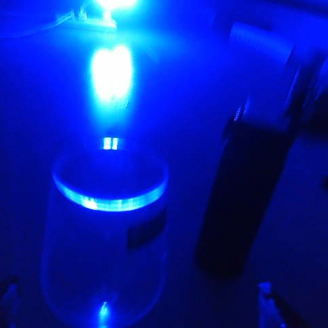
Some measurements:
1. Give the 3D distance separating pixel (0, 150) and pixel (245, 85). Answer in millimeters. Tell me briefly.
754mm
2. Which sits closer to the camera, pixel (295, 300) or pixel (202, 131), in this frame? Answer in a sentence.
That would be pixel (295, 300).
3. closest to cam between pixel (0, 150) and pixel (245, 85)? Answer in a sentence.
The closer one is pixel (0, 150).
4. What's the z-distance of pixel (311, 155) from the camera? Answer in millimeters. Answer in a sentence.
I'd say 659mm.
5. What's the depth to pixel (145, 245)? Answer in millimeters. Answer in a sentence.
The camera is 156mm from pixel (145, 245).
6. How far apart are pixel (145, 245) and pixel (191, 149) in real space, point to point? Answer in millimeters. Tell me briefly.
Around 490mm, point to point.
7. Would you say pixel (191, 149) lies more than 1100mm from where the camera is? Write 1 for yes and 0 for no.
0
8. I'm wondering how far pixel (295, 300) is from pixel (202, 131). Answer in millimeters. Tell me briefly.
Looks like 424mm.
